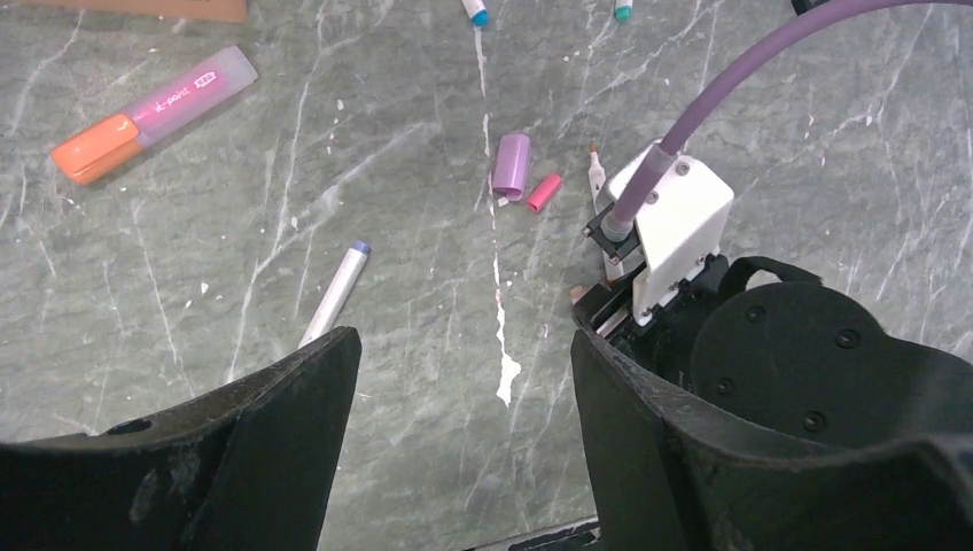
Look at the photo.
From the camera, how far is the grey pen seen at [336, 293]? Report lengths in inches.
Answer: 12.7 inches
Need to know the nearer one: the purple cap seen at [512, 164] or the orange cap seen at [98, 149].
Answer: the orange cap
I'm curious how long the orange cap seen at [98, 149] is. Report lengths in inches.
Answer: 1.7 inches
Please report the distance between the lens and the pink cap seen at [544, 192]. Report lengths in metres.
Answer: 0.363 metres
